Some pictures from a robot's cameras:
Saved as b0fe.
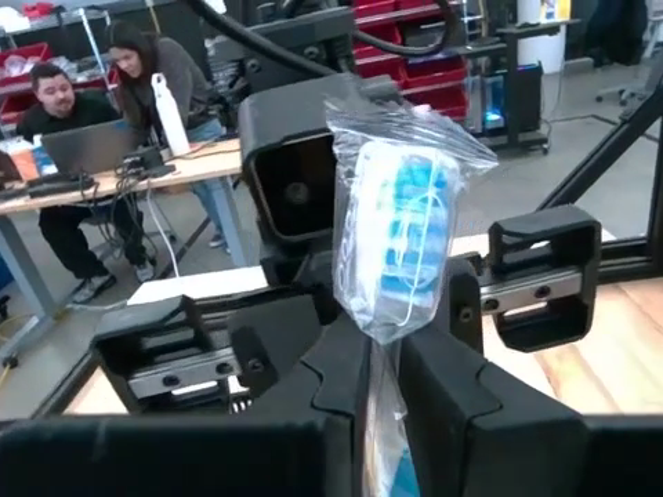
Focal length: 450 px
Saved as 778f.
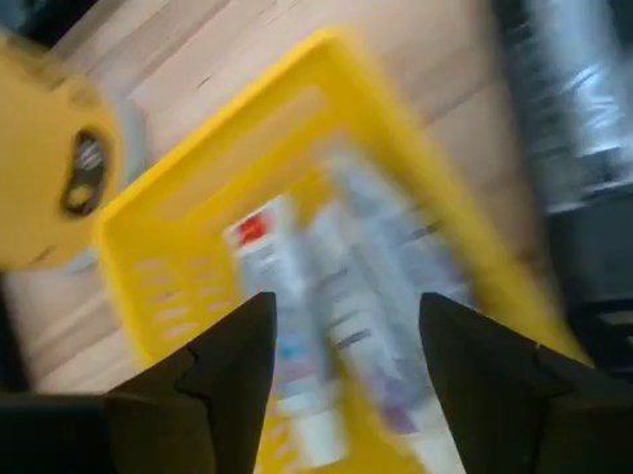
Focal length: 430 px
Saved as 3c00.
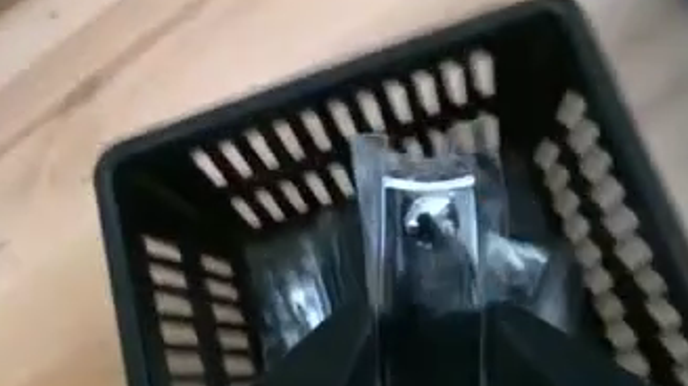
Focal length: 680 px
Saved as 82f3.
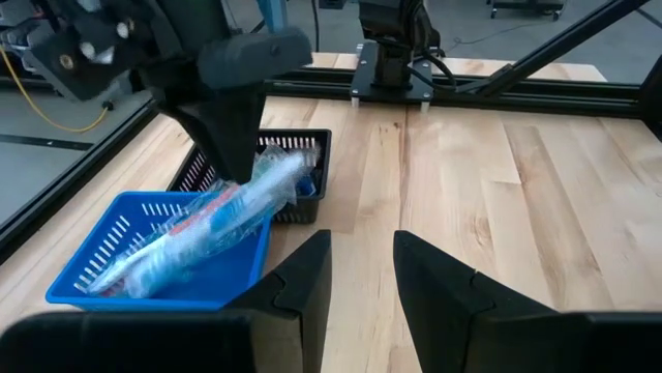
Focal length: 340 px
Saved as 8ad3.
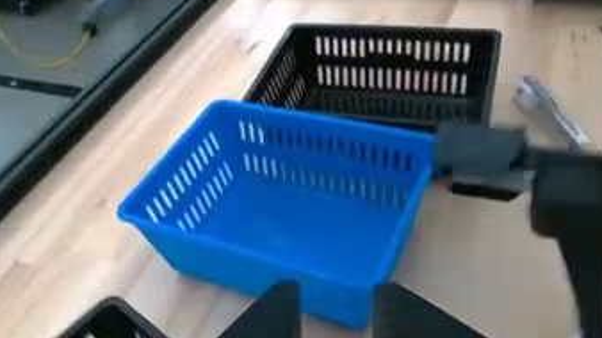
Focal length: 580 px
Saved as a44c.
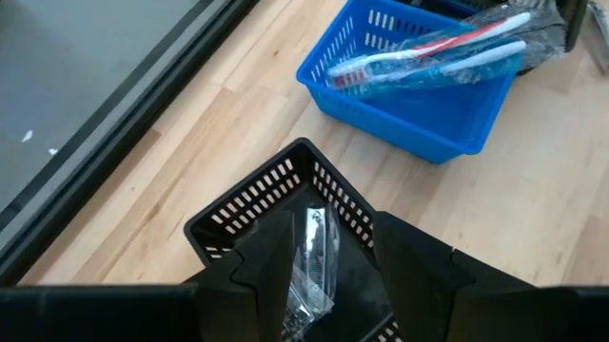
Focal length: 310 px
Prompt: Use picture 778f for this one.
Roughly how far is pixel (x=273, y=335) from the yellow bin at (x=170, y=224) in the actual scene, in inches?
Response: Best guess: 3.4 inches.

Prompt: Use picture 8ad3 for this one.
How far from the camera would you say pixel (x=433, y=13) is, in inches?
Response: 21.5 inches, roughly.

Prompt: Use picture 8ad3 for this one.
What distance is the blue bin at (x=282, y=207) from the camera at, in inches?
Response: Depth: 14.7 inches.

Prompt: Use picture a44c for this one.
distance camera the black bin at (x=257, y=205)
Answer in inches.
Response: Depth: 9.9 inches.

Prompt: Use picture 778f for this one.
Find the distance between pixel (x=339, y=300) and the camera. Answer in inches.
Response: The depth is 5.6 inches.

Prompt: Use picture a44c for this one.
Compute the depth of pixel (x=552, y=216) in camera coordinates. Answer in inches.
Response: It's about 9.7 inches away.

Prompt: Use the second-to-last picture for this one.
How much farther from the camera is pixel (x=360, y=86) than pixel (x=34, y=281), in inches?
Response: Close to 4.0 inches.

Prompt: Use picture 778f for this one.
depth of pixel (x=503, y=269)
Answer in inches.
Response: Depth: 4.0 inches.

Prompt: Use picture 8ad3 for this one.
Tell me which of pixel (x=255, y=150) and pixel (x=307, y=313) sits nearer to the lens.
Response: Going with pixel (x=307, y=313).

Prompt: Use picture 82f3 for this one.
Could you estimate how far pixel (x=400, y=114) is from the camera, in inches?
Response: Looks like 19.7 inches.

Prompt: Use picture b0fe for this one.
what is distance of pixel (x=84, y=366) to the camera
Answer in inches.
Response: Looks like 22.1 inches.

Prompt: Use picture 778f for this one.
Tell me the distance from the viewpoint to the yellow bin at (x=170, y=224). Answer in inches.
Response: About 6.5 inches from the camera.

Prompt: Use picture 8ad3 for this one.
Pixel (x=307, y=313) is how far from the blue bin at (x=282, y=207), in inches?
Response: approx 3.3 inches

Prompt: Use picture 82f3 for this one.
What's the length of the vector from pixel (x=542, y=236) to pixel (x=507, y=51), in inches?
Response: My estimate is 109.7 inches.

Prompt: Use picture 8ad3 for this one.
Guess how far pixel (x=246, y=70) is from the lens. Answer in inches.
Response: It's about 20.3 inches away.

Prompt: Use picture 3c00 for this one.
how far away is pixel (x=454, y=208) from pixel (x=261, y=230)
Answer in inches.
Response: Looks like 3.7 inches.

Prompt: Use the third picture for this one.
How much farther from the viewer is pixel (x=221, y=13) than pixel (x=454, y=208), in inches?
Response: That's about 4.7 inches.

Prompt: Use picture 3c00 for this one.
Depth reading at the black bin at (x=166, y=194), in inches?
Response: Maybe 6.4 inches.

